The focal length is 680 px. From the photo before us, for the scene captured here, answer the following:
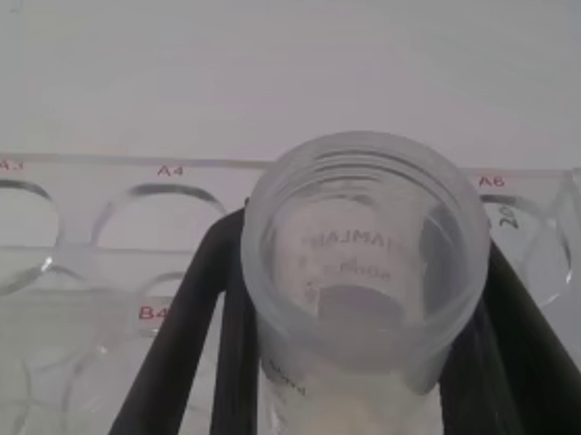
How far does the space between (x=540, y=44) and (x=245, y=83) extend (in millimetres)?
126

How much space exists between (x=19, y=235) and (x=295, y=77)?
0.390 feet

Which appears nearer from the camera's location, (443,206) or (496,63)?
(443,206)

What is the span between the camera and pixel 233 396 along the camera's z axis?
0.087 m

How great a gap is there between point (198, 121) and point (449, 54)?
10.8cm

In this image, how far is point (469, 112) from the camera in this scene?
263 mm

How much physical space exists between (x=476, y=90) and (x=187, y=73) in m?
0.113

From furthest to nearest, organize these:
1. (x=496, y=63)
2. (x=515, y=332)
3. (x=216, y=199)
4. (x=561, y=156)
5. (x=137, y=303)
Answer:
1. (x=496, y=63)
2. (x=561, y=156)
3. (x=216, y=199)
4. (x=137, y=303)
5. (x=515, y=332)

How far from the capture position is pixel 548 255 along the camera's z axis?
0.729ft

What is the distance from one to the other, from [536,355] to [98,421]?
0.128 meters

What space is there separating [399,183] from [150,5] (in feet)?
0.670

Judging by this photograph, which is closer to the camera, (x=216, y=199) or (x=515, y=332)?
(x=515, y=332)

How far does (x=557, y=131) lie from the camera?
0.260 m

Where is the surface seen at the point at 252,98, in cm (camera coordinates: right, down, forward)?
(-1.4, -4.5, 25.9)

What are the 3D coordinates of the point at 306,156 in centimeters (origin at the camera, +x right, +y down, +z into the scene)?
(0.3, -1.0, 11.3)

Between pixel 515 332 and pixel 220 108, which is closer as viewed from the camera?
pixel 515 332

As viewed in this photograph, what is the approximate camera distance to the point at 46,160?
228 mm

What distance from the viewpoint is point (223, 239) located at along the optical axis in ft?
0.393

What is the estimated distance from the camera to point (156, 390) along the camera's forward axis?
0.087 metres

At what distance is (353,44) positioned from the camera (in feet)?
0.919

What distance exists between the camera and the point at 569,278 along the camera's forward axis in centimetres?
21.8

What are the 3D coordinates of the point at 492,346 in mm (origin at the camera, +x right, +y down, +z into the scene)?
(29, 18, 95)

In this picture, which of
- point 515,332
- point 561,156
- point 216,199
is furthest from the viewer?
point 561,156
